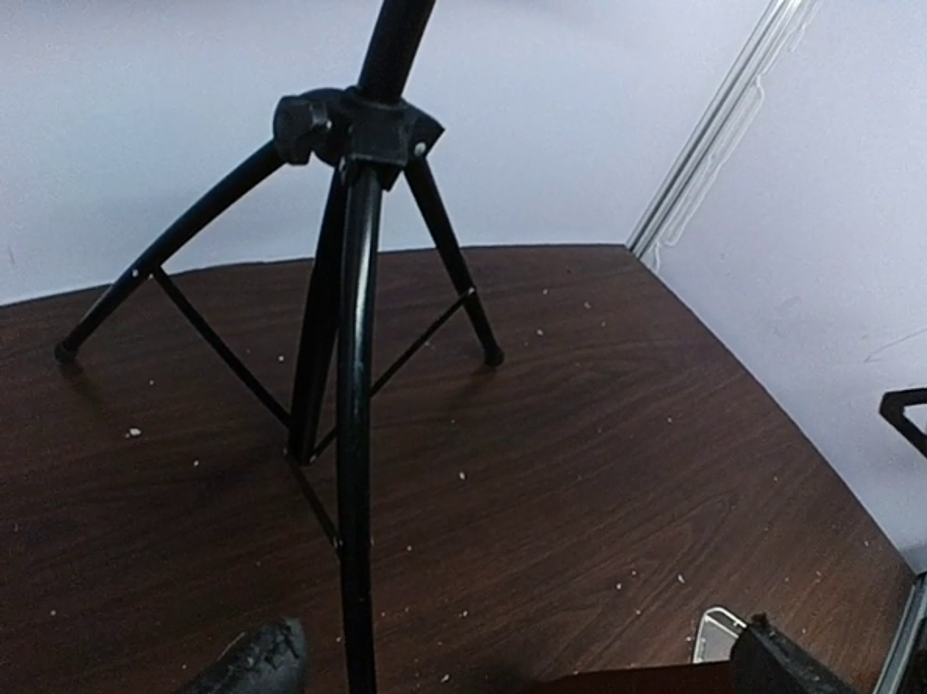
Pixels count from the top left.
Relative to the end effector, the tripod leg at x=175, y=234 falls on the left.
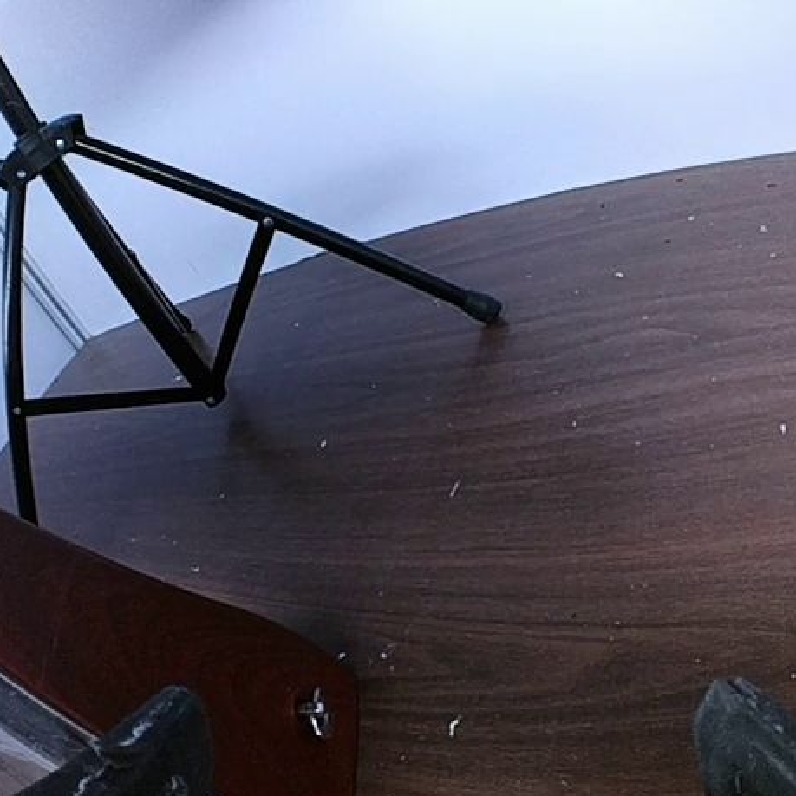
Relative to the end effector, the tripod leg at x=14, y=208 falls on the left.
